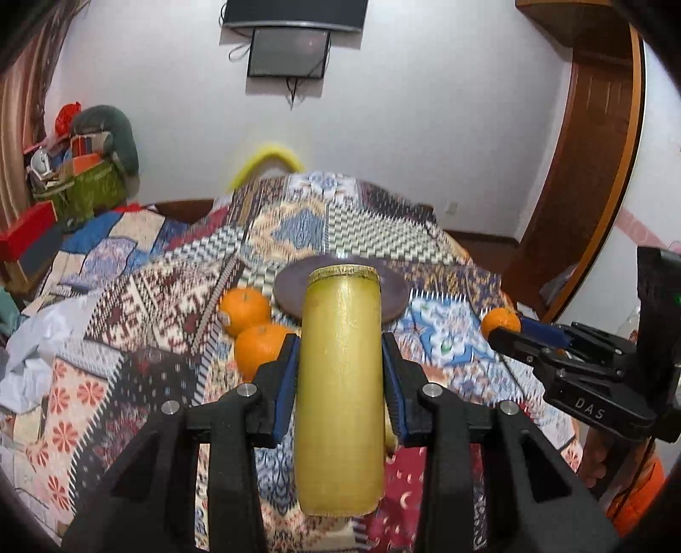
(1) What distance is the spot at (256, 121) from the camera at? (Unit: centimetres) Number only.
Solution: 119.1
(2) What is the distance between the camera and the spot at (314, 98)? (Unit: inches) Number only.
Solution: 46.1
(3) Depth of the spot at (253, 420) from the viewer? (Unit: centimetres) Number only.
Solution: 6.7
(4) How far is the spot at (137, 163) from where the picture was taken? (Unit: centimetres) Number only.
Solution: 110.1
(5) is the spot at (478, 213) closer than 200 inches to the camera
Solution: Yes
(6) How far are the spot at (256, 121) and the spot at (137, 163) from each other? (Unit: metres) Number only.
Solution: 0.776
